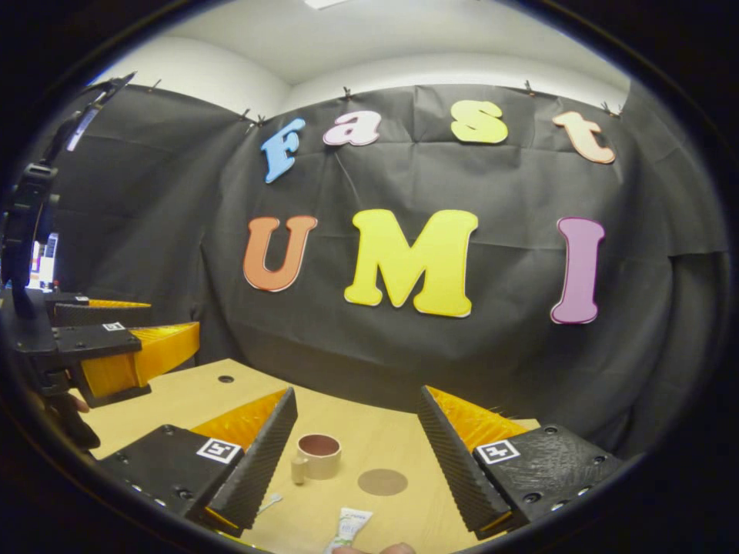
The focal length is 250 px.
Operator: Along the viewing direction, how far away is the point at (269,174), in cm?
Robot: 110.7 centimeters or so.
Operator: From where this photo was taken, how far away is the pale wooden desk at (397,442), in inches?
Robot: Around 20.8 inches.
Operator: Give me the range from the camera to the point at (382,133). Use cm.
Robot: 89.1 centimeters or so.
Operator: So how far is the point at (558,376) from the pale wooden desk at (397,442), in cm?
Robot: Straight line: 52.8 centimeters.
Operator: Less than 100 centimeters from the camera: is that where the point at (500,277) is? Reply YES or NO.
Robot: YES.
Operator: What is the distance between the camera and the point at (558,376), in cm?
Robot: Estimated at 52.4 centimeters.
